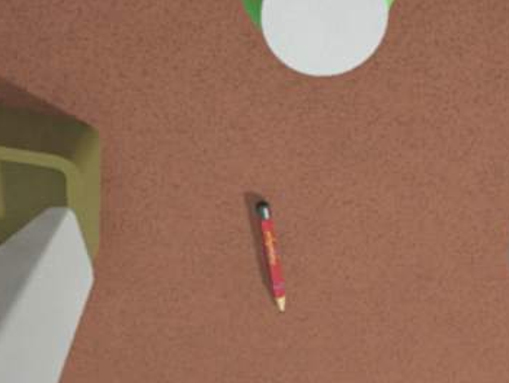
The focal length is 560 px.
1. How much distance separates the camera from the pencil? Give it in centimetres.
Approx. 30.6 cm.
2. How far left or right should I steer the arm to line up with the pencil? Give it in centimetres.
Left: 0.8 cm.
